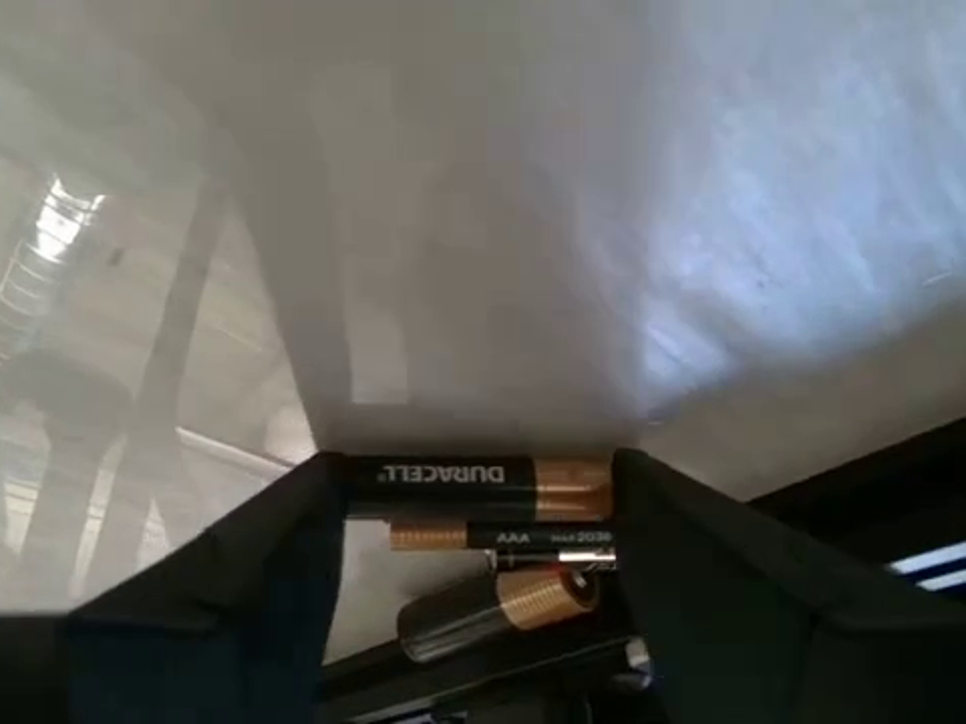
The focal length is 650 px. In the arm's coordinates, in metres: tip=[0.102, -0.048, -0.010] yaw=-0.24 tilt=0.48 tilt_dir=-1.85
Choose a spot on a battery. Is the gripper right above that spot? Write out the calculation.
Battery: pixel (471, 477)
Where the gripper would land: (479, 471)
Gap right in the picture ≈ -0.001 m
Gap up in the picture ≈ 0.002 m
Picture right, in the arm's axes = (cos(yaw), sin(yaw)) = (cos(-0.24), sin(-0.24)) = (0.971, -0.238)
Picture up, in the arm's axes = (-sin(yaw), cos(yaw)) = (0.238, 0.971)
Move = gap right × picture right + gap up × picture up = -0.001 × (0.971, -0.238) + 0.002 × (0.238, 0.971) = (0.000, 0.002) m
New position = tip + move = (0.102, -0.048) + (0.000, 0.002) = (0.102, -0.046) m
Length of the move = √(0.000² + 0.002²) = 0.002 m
Lined up (within 0.02 m)? 0.002 < 0.02, so yes
